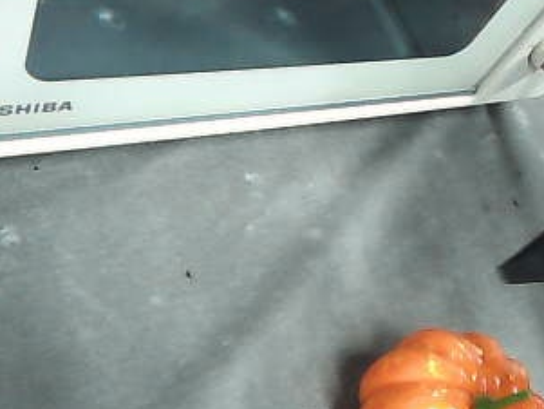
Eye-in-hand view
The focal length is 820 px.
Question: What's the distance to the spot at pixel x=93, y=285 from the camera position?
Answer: 35.6 cm.

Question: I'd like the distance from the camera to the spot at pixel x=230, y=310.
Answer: 37.5 cm.

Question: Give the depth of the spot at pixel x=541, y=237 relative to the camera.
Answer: 34.4 cm.

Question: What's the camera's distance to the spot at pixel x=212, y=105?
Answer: 37.9 cm.

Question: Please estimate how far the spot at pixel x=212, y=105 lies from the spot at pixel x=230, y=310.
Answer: 9.4 cm.

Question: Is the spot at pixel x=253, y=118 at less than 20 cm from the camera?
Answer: No.

